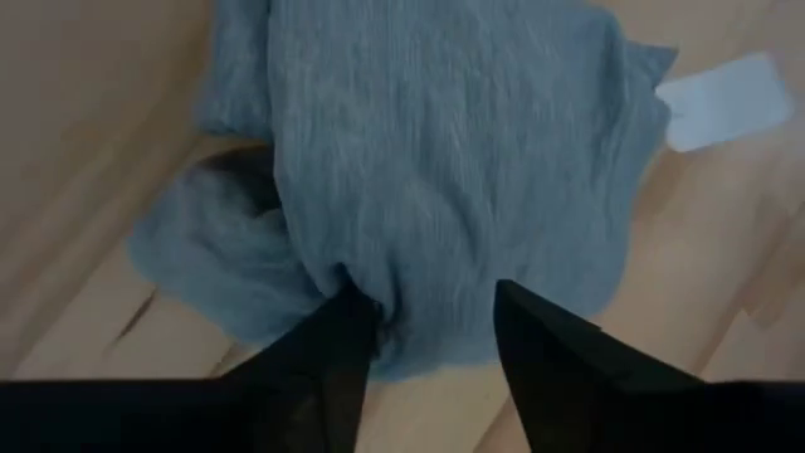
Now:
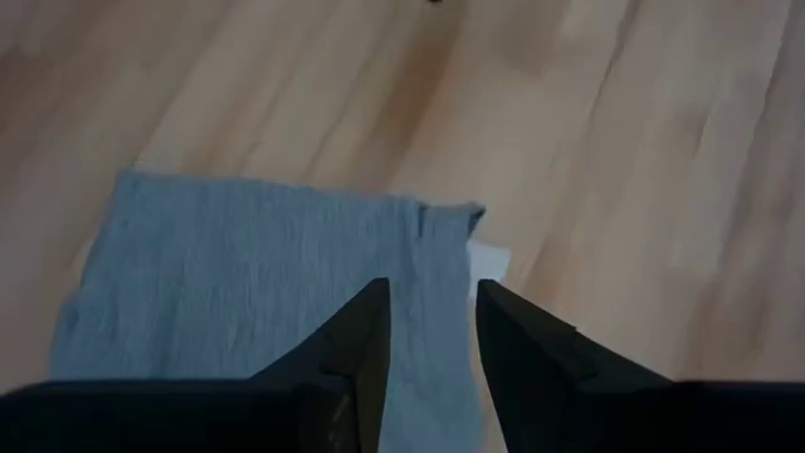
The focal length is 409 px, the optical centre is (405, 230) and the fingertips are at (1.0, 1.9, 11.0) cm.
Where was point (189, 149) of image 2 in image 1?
out of view
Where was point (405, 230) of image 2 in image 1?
[609, 55]
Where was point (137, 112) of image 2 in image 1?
out of view
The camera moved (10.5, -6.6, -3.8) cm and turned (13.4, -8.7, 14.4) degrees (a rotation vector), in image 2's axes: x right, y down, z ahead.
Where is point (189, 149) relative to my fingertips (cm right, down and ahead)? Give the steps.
Match in image 1: out of view, so can't triangulate
Depth by eye ≈ 24.5 cm
Right of the camera ≈ -13.1 cm
Down from the camera ≈ -4.9 cm
From the fingertips = (right, down, depth) - fingertips = (-13.1, -4.9, 24.5) - (1.0, 1.9, 11.0) = (-14.1, -6.8, 13.5) cm
Between the fingers? no
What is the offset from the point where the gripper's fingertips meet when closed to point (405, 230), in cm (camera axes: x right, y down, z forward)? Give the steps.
Match in image 1: (609, 55)
Lens distortion: small
Corrected for the turn = (609, 55) rotated by (-13.4, 8.7, -14.4) degrees = (631, 98)
Parallax in x = 631 - 405 = 226 px
Pixels from centre = 631 - 405 = 226 px
Depth = (focal length · move right - pixels from centre · move ahead) / parallax = (409 · 10.5 - 226 · (-3.8)) / 226 = (4294.5 - (-858.8)) / 226 = 5153.3 / 226 = 22.8 cm
Right of the camera = (x - centre x) · depth / focal length = (405 - 405) · 22.8 / 409 = 0.0 cm
Down from the camera = (y - centre y) · depth / focal length = (230 - 230) · 22.8 / 409 = 0.0 cm
From the fingertips = (right, down, depth) - fingertips = (0.0, 0.0, 22.8) - (1.0, 1.9, 11.0) = (-1.0, -1.9, 11.8) cm
Between the fingers? no
